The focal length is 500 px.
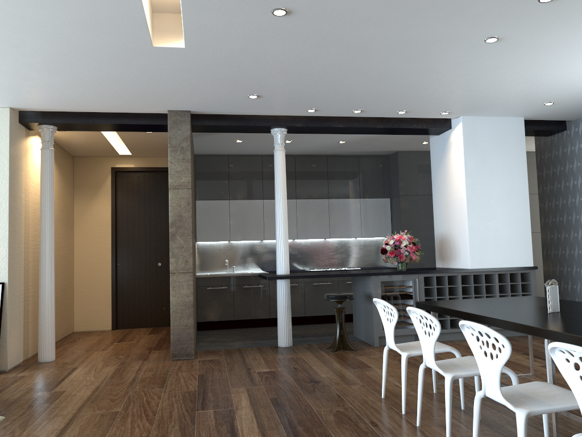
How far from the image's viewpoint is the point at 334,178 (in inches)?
363

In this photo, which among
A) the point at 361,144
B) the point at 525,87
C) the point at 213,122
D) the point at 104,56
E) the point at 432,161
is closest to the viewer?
the point at 104,56

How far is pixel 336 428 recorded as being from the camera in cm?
347

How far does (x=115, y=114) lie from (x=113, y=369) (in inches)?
121

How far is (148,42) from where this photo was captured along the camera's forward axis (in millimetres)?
4206

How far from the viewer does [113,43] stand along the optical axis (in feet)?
13.8

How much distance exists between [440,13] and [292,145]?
4.64 metres

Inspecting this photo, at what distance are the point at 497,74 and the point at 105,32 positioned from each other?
12.6 ft

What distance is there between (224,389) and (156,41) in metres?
3.12

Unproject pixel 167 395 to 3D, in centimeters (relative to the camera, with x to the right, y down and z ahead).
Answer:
(-108, 155, 444)

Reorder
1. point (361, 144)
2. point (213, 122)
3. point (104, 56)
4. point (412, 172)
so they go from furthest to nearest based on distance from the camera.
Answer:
point (412, 172) → point (361, 144) → point (213, 122) → point (104, 56)

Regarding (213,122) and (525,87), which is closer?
(525,87)

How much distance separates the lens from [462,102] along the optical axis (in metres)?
6.20

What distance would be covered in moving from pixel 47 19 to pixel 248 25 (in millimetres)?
1494

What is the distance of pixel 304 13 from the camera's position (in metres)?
3.77

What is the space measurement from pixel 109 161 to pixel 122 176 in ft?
1.07

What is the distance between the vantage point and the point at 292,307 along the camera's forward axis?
27.9 ft

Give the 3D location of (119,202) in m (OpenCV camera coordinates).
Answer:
(-3.02, -0.28, 8.86)

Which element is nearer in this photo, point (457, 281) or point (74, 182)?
point (457, 281)

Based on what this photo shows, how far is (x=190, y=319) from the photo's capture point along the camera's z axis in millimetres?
6000

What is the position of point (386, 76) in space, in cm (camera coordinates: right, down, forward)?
(99, -146, 519)

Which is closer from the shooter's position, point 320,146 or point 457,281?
point 457,281

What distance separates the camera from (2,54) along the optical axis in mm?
4357
